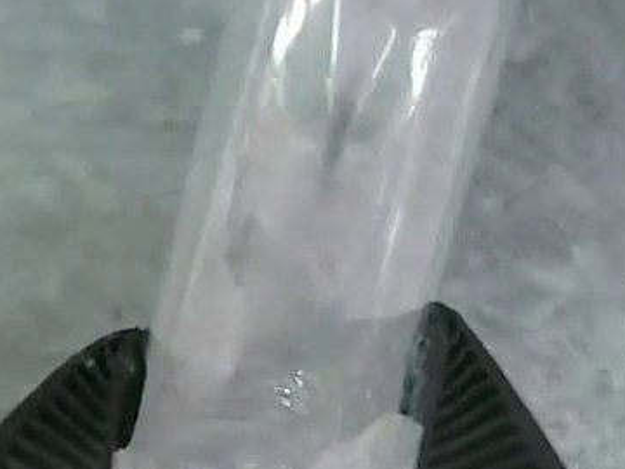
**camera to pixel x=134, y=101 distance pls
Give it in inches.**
7.3 inches

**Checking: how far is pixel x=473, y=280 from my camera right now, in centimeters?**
21.2 centimeters

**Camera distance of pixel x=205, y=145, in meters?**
0.191 meters

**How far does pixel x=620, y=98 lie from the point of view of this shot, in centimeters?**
20.1 centimeters

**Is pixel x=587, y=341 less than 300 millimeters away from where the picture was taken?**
Yes

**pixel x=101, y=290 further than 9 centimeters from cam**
Yes

